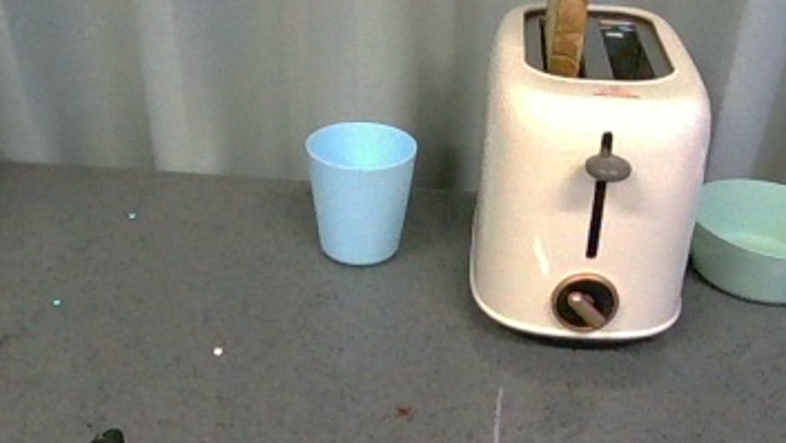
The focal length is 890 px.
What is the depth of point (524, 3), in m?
0.68
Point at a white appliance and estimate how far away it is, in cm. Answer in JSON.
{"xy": [591, 163], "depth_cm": 47.0}
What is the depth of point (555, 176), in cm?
49.5
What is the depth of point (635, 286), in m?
0.53
